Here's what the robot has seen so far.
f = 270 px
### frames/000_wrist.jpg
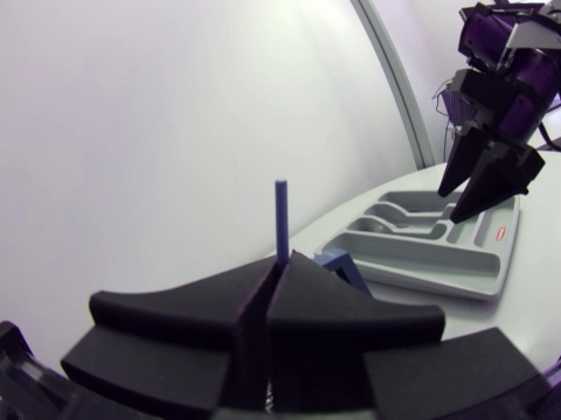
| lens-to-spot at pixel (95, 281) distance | 52.5 centimetres |
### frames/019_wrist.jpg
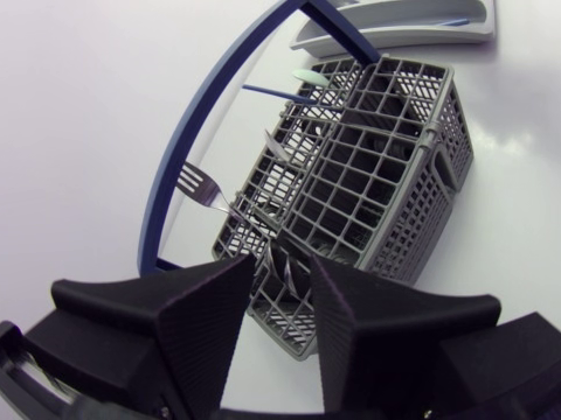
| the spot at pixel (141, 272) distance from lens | 13.7 centimetres |
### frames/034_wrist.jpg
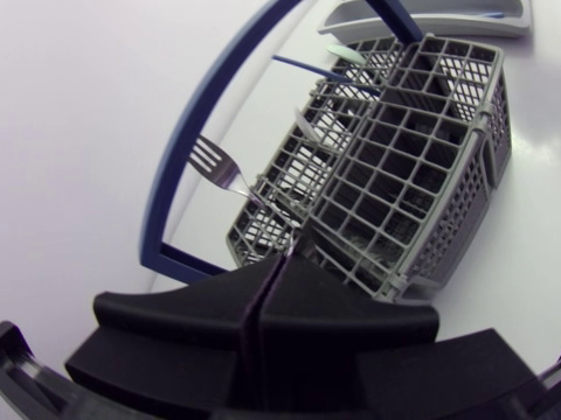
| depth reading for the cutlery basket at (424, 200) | 11.9 centimetres |
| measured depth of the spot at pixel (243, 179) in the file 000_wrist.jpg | 74.0 centimetres |
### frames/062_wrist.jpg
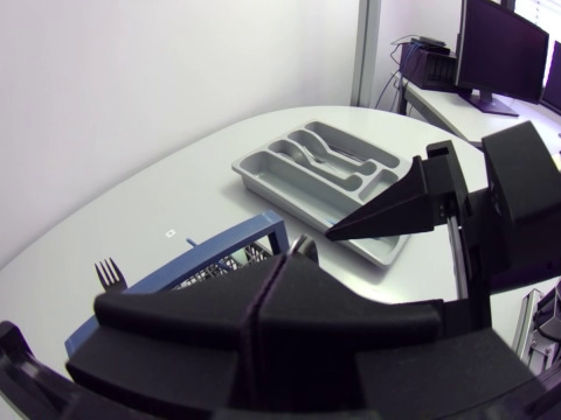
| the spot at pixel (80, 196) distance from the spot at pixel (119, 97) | 27.0 centimetres |
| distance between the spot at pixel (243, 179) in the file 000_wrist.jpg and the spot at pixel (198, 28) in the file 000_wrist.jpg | 48.8 centimetres |
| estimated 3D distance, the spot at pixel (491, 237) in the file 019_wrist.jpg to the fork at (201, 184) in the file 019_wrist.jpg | 26.1 centimetres |
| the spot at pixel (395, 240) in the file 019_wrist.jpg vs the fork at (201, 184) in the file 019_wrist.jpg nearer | The spot at pixel (395, 240) in the file 019_wrist.jpg |
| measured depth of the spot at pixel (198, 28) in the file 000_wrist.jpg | 63.3 centimetres |
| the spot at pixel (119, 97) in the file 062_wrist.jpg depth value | 50.7 centimetres |
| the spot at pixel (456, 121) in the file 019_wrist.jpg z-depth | 16.0 centimetres |
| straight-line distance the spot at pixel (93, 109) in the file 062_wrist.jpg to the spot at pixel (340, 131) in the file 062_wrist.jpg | 60.9 centimetres |
